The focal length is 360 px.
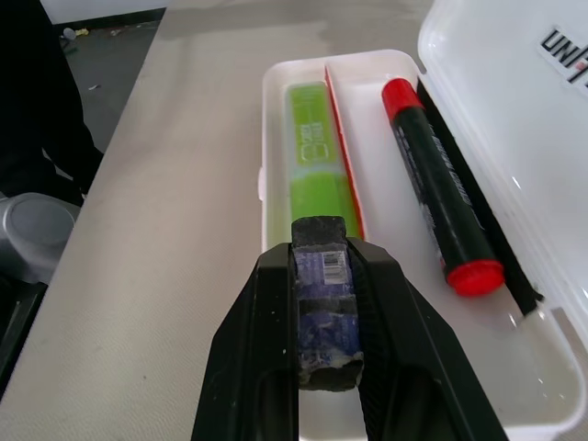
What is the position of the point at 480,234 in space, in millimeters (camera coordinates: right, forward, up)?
(67, 126, -5)

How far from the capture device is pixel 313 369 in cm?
7.0

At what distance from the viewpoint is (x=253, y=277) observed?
8.0 cm

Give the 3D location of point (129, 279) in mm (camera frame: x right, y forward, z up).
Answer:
(-73, 162, -27)

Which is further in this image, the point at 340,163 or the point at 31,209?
the point at 31,209

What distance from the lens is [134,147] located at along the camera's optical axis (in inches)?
8.81

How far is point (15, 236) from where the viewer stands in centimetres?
31.6

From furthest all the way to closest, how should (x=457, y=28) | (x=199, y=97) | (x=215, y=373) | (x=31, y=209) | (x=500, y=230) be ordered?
(x=31, y=209) → (x=199, y=97) → (x=457, y=28) → (x=500, y=230) → (x=215, y=373)

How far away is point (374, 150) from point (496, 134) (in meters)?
0.059

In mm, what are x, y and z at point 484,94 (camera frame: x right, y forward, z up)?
(89, 162, 58)

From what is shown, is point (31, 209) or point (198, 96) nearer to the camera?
point (198, 96)

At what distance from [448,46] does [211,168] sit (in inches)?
5.70

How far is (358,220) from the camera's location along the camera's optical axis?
141 millimetres

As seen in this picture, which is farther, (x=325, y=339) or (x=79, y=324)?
(x=79, y=324)

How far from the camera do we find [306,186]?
0.488 ft

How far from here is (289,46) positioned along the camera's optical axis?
0.950ft

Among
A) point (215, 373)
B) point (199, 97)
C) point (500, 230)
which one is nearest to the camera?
point (215, 373)

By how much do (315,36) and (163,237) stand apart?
21.8cm

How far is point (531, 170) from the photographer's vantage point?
0.443ft

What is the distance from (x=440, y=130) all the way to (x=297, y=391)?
151 mm

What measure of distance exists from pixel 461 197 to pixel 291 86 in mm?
110

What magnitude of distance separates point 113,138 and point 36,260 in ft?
0.565

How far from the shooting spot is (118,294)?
0.158m
